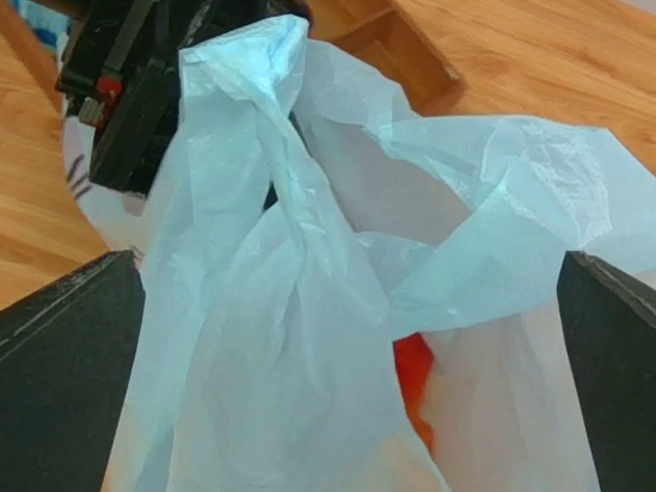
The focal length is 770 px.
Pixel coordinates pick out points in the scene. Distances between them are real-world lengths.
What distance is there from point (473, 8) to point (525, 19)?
0.052 metres

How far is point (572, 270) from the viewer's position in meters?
0.140

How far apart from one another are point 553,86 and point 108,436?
0.619 m

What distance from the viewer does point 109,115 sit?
24.5 cm

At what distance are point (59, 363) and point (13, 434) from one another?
0.015 metres

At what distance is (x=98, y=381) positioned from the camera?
125 mm

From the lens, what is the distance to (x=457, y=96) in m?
0.594

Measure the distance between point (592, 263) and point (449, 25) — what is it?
1.894ft

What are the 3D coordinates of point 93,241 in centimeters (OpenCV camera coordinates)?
(-15.8, -0.4, 52.9)

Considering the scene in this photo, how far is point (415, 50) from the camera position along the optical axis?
613mm

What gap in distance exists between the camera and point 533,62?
0.680 metres

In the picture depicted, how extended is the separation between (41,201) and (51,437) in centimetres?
45.2

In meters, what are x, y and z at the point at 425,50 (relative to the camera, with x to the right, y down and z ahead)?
(0.079, -0.156, 0.602)

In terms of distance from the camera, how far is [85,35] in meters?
0.237

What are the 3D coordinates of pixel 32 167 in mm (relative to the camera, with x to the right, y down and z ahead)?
(-203, -55, 534)

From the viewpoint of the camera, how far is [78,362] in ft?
0.384

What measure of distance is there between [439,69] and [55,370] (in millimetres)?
532

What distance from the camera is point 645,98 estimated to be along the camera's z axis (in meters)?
0.697
